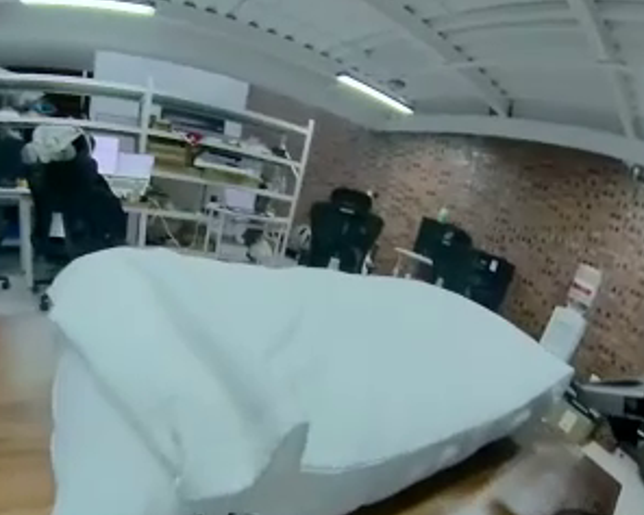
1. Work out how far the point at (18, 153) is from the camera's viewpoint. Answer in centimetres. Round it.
~217 centimetres.
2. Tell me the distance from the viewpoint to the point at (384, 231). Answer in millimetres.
~5252 millimetres.
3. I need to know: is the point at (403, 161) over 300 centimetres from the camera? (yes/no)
Yes.
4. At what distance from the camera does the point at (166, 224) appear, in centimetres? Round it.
~354 centimetres.
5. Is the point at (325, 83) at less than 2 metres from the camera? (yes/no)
No.
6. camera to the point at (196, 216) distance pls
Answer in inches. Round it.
~138 inches.
